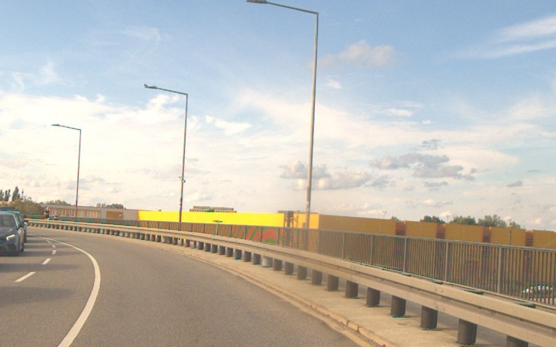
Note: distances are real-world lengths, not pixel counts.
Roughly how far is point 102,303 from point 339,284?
5.63 meters

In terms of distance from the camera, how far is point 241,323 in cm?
1154

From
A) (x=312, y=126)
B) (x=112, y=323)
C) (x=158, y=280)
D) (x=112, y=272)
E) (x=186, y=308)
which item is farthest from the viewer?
(x=312, y=126)

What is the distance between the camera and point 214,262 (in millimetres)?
25873

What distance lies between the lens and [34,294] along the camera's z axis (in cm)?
1506

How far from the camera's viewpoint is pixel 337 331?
35.8ft

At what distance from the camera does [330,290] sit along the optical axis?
15970mm

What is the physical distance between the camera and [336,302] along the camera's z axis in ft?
45.8

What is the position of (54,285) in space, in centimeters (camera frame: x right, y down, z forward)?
(-464, 222, 1681)

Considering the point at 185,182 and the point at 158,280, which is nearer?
the point at 158,280

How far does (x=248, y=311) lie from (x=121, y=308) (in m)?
2.04

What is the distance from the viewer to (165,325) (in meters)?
11.0

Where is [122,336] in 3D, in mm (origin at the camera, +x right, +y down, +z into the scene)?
(-1944, 1932, 10135)

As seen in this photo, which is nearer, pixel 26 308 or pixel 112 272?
pixel 26 308

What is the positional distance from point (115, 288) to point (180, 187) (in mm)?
33300

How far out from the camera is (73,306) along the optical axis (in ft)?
43.2

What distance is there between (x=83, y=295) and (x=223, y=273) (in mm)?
6647

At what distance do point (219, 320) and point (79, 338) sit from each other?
2.60m

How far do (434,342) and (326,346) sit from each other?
1.25 meters

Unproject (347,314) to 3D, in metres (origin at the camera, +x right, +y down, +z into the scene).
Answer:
(1.05, 2.02, 12.45)

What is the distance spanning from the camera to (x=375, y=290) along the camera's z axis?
1351 centimetres

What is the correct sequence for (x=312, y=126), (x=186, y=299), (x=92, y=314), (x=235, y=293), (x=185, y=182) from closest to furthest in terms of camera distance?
(x=92, y=314) → (x=186, y=299) → (x=235, y=293) → (x=312, y=126) → (x=185, y=182)

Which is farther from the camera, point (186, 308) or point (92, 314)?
point (186, 308)
